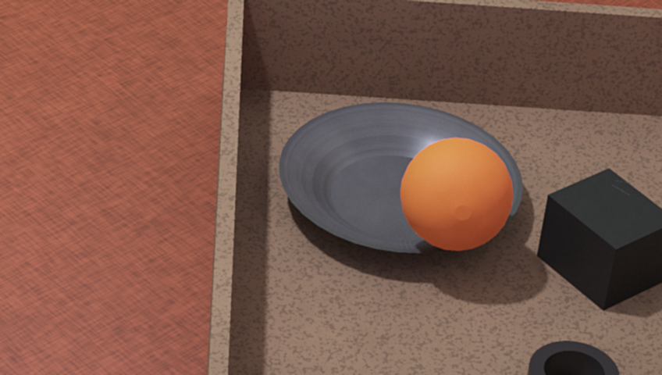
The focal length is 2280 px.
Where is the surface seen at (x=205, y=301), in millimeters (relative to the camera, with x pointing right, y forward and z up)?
(-68, 1236, -62)

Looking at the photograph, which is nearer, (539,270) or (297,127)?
(539,270)

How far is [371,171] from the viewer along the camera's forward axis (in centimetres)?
132.8

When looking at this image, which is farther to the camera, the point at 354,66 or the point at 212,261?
the point at 354,66

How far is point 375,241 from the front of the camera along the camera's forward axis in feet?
4.14

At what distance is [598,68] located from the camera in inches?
54.40

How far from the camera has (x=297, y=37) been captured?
1.37 m

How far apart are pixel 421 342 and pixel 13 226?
0.24 meters

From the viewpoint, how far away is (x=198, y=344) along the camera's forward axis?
3.962 ft

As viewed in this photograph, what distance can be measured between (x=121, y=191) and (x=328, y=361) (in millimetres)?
180

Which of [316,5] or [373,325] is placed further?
[316,5]

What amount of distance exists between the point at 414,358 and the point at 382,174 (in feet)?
0.50

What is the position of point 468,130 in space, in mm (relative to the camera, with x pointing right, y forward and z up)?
(81, 1344, 34)

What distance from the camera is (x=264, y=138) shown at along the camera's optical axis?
1351 mm

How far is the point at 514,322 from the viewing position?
1239 millimetres

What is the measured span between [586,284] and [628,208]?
0.05 m

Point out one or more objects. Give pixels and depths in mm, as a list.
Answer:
- plate (368, 168): 1330 mm

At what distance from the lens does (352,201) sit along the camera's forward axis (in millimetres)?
1305
